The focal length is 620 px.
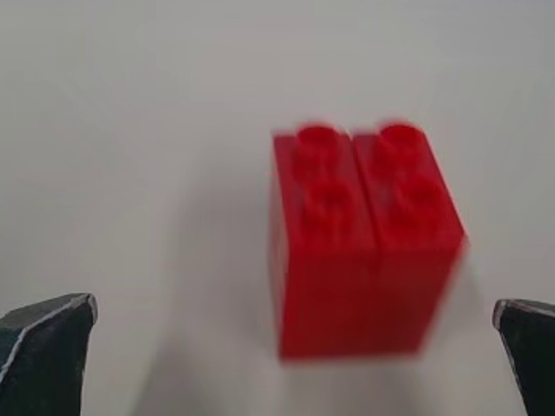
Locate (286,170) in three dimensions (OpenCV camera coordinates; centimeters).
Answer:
(0.2, -0.7, 11.9)

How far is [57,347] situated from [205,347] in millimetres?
49

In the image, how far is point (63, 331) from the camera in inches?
3.24

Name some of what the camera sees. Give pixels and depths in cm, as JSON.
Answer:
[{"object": "red cube", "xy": [366, 234], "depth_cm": 10.9}]

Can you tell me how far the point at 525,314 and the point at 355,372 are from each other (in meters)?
0.042

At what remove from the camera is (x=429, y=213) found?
0.110m

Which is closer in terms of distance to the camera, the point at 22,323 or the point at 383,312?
the point at 22,323

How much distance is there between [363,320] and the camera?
0.120 meters

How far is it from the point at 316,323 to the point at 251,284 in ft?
0.072

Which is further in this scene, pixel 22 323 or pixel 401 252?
pixel 401 252

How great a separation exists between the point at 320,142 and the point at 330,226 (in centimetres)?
2.4

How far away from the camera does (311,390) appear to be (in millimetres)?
121

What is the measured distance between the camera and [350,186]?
0.113 m

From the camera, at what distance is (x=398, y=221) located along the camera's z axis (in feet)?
0.360

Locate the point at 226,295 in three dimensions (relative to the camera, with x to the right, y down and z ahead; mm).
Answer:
(-11, 19, 134)

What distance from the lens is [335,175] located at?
117 mm

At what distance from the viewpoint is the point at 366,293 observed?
0.115 metres

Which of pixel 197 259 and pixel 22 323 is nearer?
pixel 22 323
